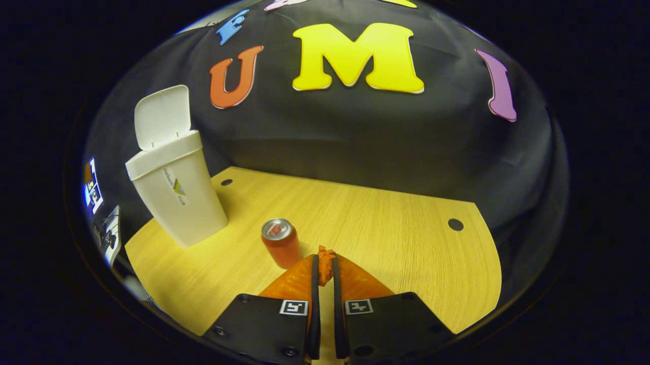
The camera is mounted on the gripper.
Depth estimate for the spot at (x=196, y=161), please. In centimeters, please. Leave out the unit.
25.5

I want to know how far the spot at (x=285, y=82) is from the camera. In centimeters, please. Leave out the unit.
37.1

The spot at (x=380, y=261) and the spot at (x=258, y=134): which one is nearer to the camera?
spot at (x=380, y=261)

